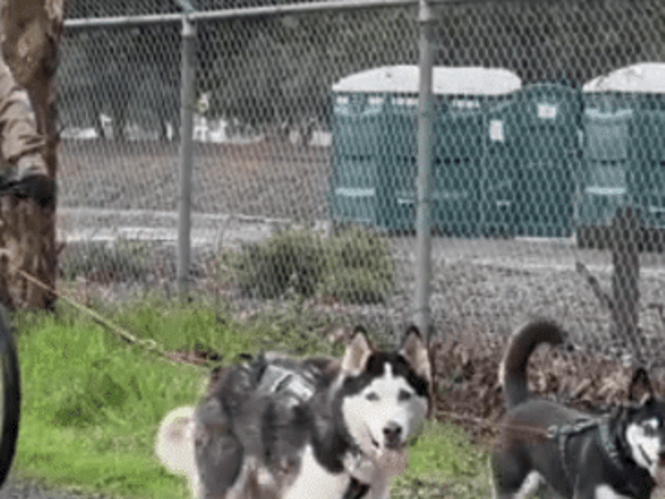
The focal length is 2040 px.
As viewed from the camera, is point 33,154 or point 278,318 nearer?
point 33,154

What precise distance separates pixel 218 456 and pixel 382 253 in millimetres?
6879

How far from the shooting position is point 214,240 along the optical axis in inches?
510

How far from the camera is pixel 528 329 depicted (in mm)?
5810

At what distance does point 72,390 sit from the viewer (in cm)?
998

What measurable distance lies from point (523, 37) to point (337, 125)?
1173mm

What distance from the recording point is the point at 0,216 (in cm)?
1232

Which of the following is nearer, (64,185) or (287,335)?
(287,335)

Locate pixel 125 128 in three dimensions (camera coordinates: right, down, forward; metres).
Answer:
(-1.41, -0.82, 13.84)

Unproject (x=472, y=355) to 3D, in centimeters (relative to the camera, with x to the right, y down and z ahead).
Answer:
(73, 56, 1080)

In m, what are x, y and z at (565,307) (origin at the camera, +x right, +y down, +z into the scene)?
(1.28, 0.32, 11.33)

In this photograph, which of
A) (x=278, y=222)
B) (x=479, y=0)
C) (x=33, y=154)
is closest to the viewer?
(x=33, y=154)

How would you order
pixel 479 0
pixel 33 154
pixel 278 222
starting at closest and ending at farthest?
1. pixel 33 154
2. pixel 479 0
3. pixel 278 222

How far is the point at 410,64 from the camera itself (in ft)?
38.7

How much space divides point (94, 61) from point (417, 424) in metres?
9.97

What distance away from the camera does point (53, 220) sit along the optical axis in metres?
12.3

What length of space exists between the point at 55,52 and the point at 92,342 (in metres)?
1.89

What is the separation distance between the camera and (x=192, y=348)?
11121 millimetres

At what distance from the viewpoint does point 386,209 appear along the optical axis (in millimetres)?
11703

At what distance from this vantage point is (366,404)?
4.32 meters

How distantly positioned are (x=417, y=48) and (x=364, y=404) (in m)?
7.11

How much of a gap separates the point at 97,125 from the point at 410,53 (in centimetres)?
322
